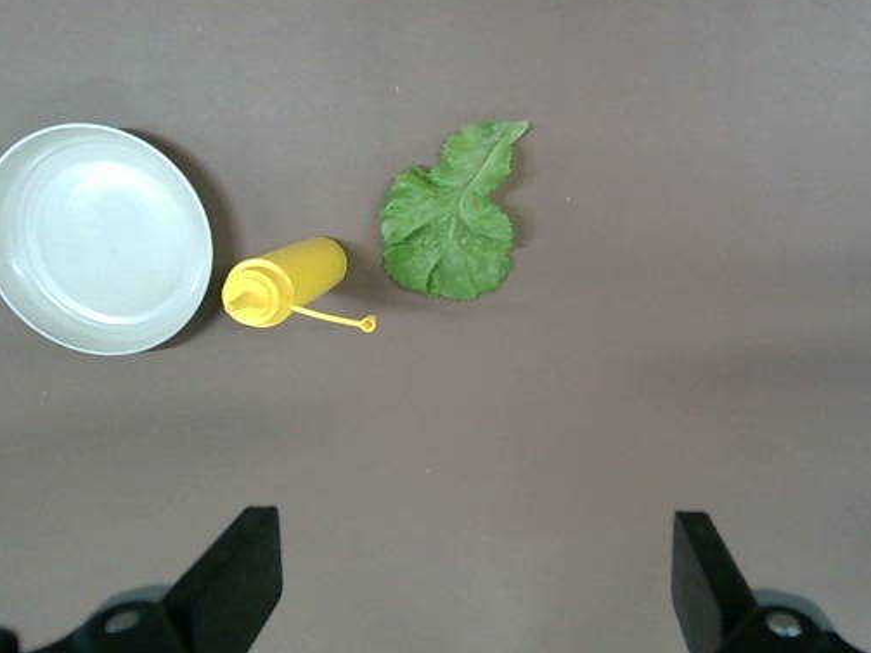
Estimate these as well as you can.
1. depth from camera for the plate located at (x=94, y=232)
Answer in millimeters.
about 578 millimeters
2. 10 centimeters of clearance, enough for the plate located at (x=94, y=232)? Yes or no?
no
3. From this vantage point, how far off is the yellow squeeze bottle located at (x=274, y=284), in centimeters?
about 44.5 centimeters
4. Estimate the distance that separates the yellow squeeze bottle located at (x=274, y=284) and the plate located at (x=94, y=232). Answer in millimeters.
about 252 millimeters
